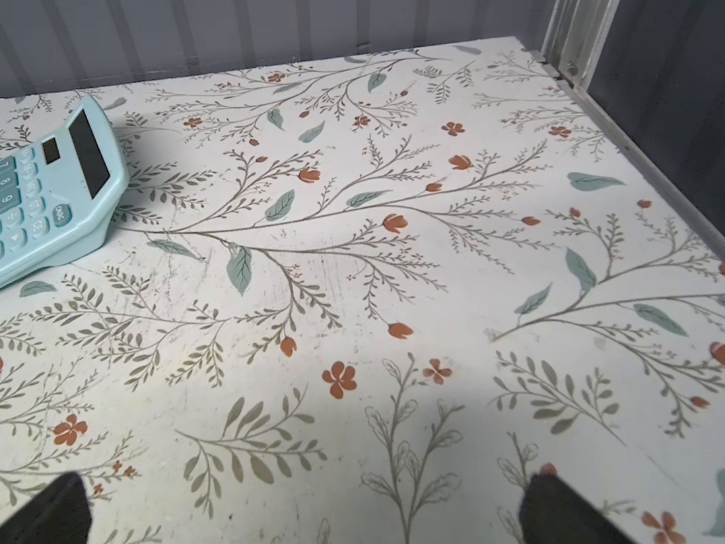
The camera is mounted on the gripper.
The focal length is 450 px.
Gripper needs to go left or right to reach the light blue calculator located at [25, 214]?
left
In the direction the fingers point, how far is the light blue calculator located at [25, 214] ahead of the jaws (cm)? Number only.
19.2
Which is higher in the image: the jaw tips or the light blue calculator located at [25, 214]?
the light blue calculator located at [25, 214]
